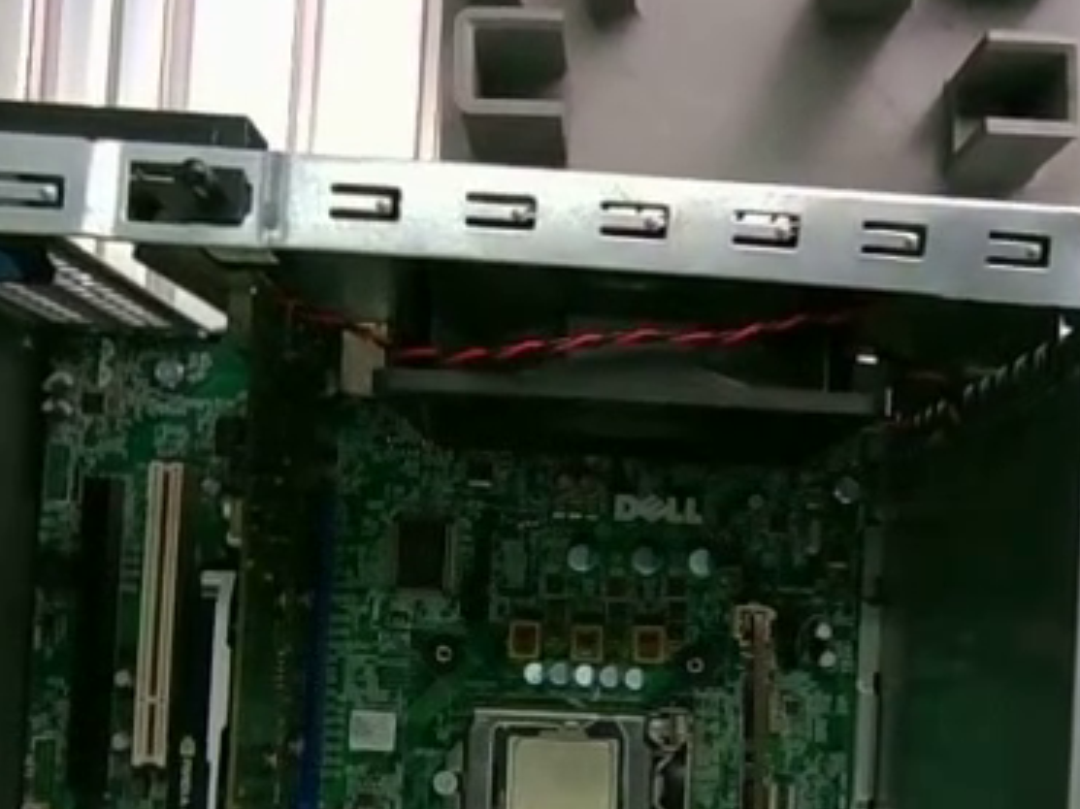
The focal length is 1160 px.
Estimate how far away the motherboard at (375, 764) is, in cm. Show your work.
Physical size ~ 24.1 cm
Edges: (27, 748), (850, 787)
Size in pixels = sqrt((850 - 27)**2 + (787 - 748)**2) = 824 px
Distance from the camera = focal length * physical size / size in pixels = 1160 * 24.1 / 824 = 33.9 cm
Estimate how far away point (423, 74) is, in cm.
35.7
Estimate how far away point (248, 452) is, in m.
0.271
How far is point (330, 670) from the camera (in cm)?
33.9
